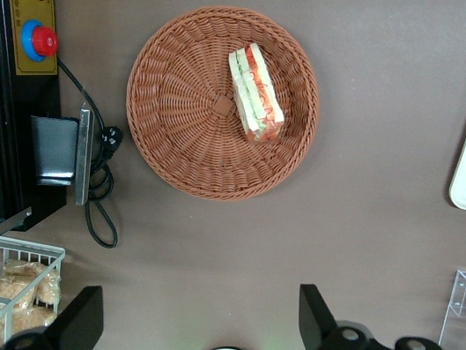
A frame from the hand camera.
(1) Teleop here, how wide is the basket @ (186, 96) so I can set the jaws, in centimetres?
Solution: About 28.9 cm
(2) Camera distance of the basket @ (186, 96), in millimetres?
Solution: About 554 mm
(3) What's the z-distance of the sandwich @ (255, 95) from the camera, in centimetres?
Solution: About 45.8 cm
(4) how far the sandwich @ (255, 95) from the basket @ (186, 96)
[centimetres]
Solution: About 14.7 cm
